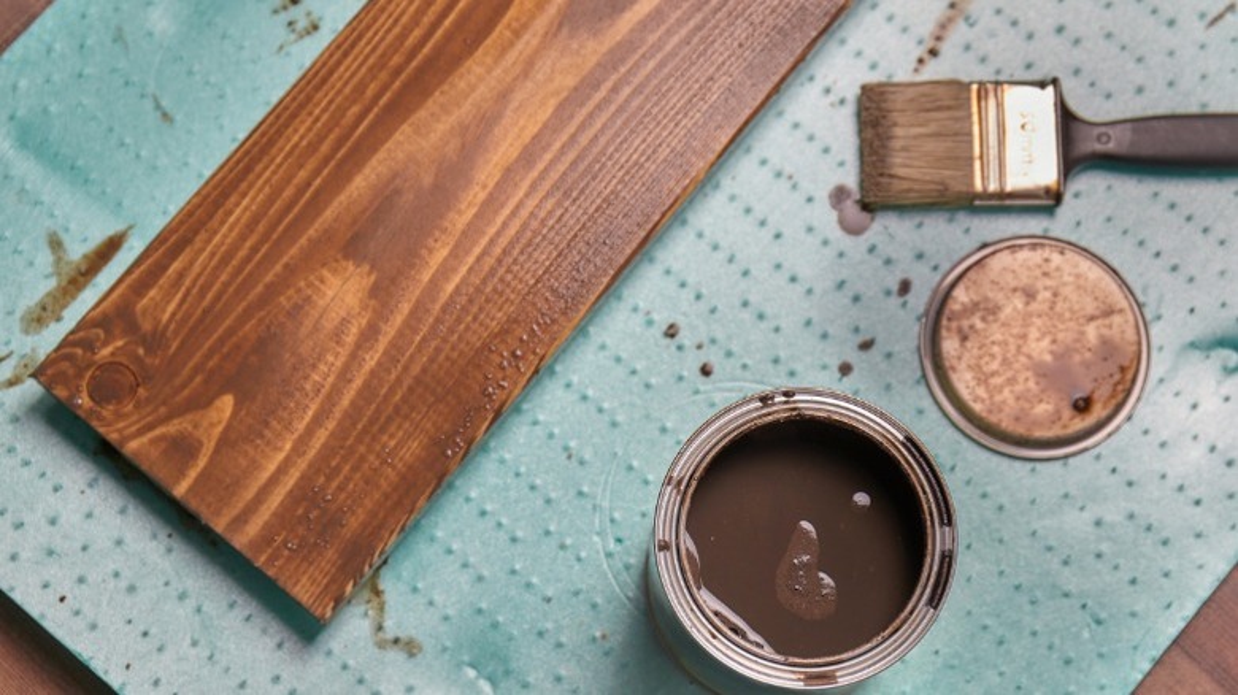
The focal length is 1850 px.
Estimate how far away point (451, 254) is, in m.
0.767
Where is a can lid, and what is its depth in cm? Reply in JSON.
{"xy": [1035, 348], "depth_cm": 77.9}
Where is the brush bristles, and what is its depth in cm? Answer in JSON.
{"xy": [916, 145], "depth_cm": 77.7}
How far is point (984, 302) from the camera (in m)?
0.781
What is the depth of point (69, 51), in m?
0.799
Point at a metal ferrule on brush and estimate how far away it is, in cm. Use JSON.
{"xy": [1016, 143], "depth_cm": 77.3}
